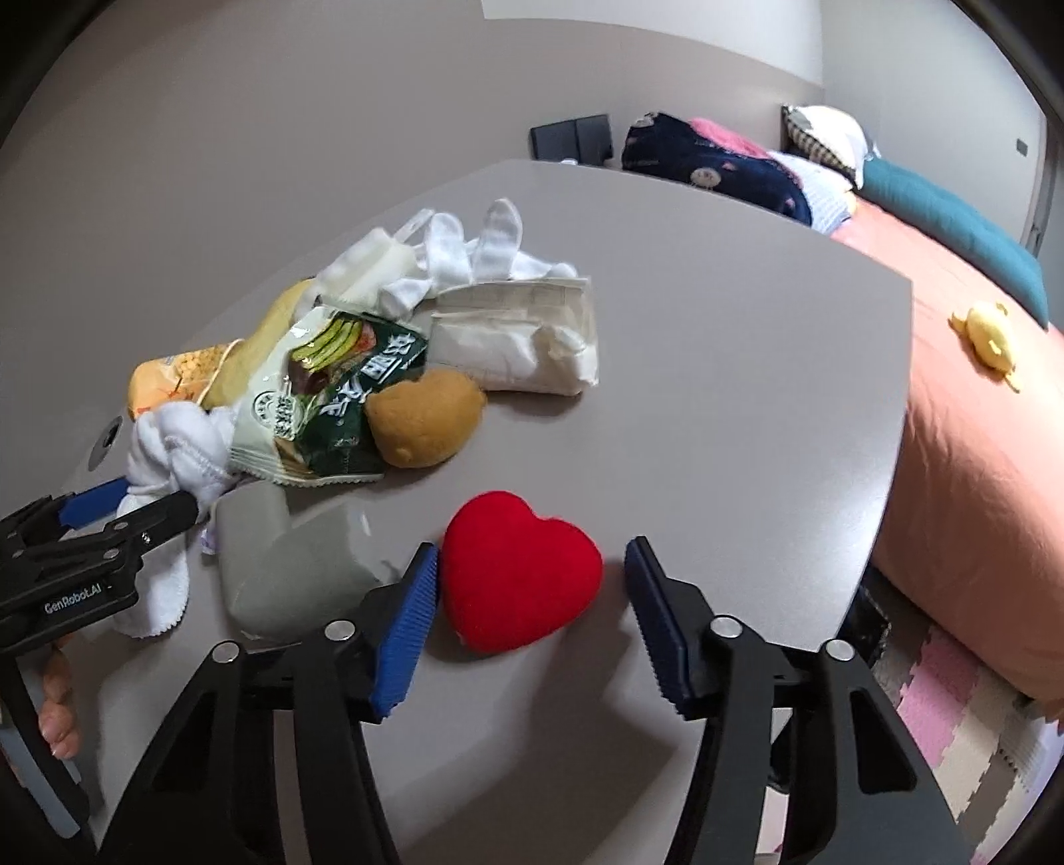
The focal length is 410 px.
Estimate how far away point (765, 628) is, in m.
0.105
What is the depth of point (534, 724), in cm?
9.9
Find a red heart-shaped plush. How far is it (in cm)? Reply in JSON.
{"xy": [519, 575], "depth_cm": 10.8}
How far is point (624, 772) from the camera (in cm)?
8.7
